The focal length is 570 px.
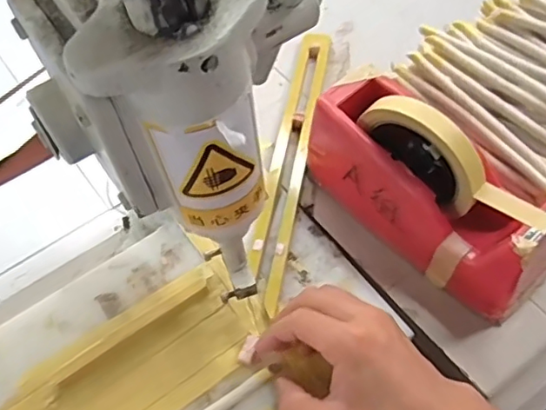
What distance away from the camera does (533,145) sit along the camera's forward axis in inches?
17.38

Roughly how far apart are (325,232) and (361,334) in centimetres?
13.1

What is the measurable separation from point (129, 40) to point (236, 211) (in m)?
0.119

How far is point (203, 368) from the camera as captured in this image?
1.383 ft

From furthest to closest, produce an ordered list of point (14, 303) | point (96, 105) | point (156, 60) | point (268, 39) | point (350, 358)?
1. point (14, 303)
2. point (350, 358)
3. point (268, 39)
4. point (96, 105)
5. point (156, 60)

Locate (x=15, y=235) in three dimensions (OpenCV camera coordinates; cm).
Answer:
(-25.8, 3.1, 57.2)

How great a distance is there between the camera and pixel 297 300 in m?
0.402

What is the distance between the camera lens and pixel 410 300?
1.439ft

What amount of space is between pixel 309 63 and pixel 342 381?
330mm

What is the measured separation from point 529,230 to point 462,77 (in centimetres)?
16.1

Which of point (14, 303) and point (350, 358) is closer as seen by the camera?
point (350, 358)

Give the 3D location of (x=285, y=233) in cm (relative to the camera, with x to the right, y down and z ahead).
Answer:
(1.0, 2.3, 46.9)

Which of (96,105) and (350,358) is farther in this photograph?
(350,358)

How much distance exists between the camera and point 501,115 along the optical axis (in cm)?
45.6

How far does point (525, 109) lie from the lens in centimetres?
44.9

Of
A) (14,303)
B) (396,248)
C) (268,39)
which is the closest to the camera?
(268,39)

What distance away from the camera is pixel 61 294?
1.524ft

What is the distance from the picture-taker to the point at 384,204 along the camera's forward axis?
427mm

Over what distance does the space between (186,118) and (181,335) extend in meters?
0.240

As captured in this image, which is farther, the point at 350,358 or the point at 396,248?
the point at 396,248

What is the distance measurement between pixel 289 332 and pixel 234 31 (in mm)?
225

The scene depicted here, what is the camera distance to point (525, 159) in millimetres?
436

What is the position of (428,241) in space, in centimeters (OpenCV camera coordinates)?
(11.4, 2.7, 42.0)
